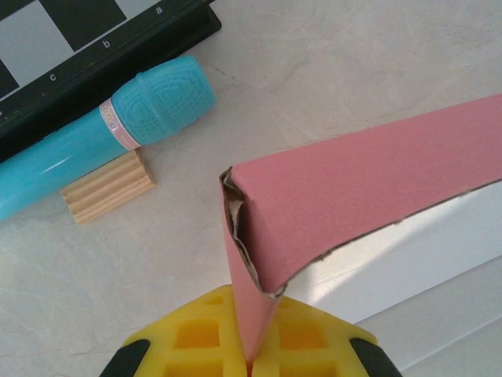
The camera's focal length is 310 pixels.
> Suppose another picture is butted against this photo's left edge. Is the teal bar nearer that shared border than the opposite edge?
yes
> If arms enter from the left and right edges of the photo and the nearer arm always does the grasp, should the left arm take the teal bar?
yes
